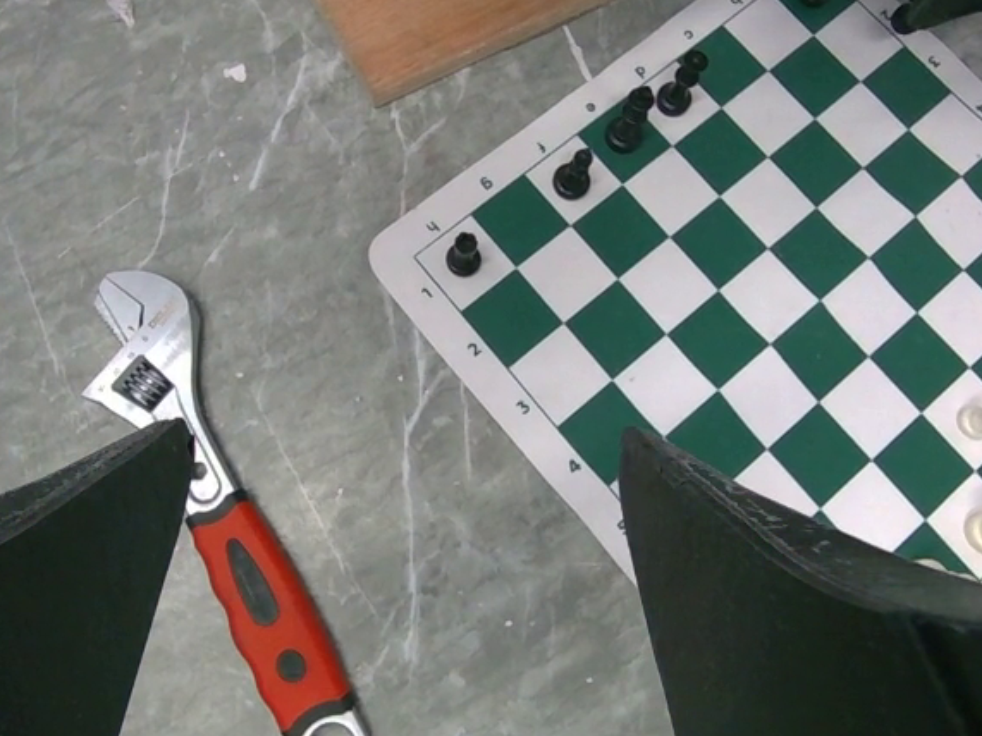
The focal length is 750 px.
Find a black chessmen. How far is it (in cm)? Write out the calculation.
Location: (675, 93)
Edges: (664, 113), (704, 53)
Span in the image = √((704 - 664)² + (113 - 53)²) = 72 px
Real span ≈ 3.7 cm
Depth = focal length × real span / span in the image = 750 × 3.7 / 72 = 38.5 cm
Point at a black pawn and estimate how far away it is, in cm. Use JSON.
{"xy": [625, 131], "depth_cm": 38.5}
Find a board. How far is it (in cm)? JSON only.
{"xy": [807, 269], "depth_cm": 38.2}
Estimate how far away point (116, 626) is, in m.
0.115
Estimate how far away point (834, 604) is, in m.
0.069
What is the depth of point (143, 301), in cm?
35.6
